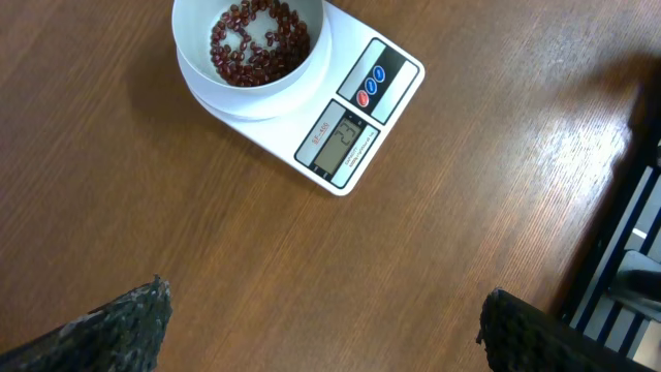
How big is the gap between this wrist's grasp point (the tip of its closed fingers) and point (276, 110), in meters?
0.236

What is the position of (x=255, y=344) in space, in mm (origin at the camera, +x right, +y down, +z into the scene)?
(-71, 149, 314)

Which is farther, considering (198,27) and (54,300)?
(54,300)

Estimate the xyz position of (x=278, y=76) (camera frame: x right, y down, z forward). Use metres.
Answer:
(-0.046, -0.096, 0.294)

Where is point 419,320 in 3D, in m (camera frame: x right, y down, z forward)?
(0.083, 0.126, 0.314)

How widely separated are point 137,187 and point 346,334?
25.0cm

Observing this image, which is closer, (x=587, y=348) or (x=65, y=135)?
(x=587, y=348)

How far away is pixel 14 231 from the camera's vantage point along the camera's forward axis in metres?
0.331

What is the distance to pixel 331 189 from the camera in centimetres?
31.2

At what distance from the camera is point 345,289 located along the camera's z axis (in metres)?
0.318

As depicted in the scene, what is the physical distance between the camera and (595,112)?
1.089 feet

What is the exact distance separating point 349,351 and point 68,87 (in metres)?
0.391

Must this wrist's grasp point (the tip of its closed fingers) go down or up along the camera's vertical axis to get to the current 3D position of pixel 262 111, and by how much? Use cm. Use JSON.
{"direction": "up", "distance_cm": 10.1}

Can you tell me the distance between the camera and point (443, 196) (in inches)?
12.83

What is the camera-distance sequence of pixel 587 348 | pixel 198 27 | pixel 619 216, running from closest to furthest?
pixel 587 348, pixel 198 27, pixel 619 216

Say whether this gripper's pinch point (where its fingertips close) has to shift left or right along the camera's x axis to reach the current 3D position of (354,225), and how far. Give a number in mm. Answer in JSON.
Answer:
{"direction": "right", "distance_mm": 24}

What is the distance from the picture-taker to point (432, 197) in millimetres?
326

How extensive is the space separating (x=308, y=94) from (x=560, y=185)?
0.851 feet

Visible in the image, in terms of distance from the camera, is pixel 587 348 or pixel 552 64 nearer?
pixel 587 348

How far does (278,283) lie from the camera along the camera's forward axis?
1.050ft

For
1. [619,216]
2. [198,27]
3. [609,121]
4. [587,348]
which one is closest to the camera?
[587,348]

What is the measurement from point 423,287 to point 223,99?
0.252 metres

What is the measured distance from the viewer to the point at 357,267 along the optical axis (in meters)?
0.320

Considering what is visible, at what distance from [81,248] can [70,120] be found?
0.132 m

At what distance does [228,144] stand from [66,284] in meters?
0.209

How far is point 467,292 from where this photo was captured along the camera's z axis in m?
0.316

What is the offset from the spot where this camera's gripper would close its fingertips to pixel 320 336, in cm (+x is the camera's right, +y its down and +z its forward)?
(-0.9, 10.7, 21.9)
